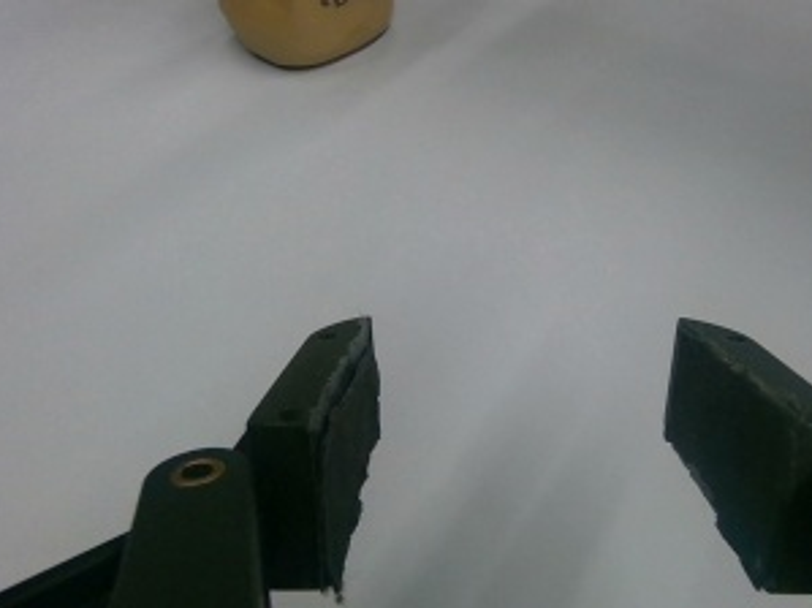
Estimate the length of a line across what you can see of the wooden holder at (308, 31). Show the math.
Physical size ~ 7.1 cm
Edges: (234, 35), (381, 35)
Size in the image = 381 - 234 = 147 px
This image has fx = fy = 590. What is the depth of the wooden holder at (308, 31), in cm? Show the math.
Depth = focal length * physical size / size in the image = 590 * 7.1 / 147 = 28.5 cm
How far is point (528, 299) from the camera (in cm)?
21.8
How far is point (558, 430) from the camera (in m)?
0.19
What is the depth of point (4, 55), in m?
0.28
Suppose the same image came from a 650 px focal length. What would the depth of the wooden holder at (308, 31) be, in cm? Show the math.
Depth = focal length * physical size / size in the image = 650 * 7.1 / 147 = 31.4 cm
